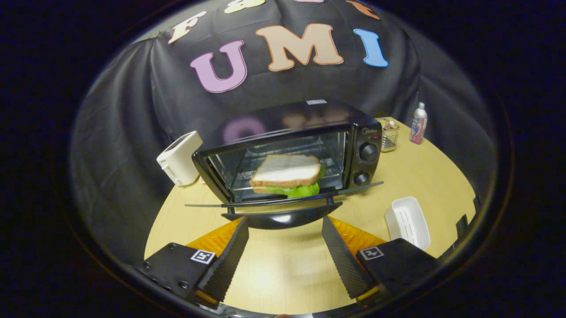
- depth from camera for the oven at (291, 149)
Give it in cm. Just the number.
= 42.7
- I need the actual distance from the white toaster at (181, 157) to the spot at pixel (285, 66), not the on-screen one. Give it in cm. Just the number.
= 62.9
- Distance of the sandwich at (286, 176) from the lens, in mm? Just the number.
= 257
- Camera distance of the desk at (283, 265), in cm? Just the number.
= 20.5
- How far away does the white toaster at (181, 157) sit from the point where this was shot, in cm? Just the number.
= 43.4
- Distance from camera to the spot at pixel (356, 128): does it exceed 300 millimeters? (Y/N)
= N
